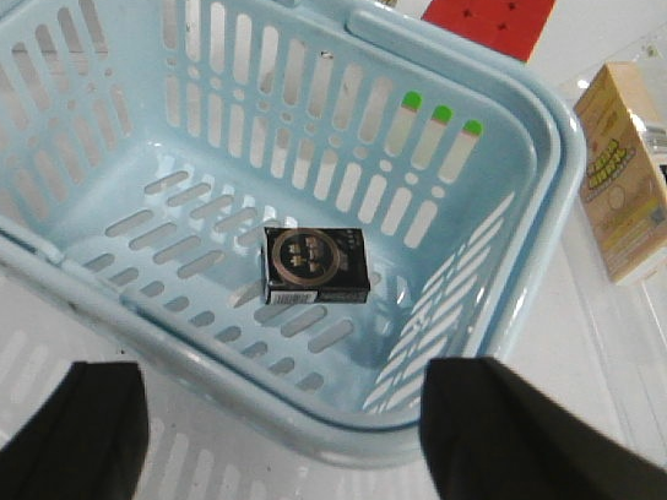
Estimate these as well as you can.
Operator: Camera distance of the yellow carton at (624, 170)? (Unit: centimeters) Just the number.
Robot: 44
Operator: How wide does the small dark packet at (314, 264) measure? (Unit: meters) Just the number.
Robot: 0.07
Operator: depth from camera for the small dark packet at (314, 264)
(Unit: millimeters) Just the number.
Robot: 418
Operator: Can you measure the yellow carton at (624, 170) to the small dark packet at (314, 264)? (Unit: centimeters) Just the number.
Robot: 24
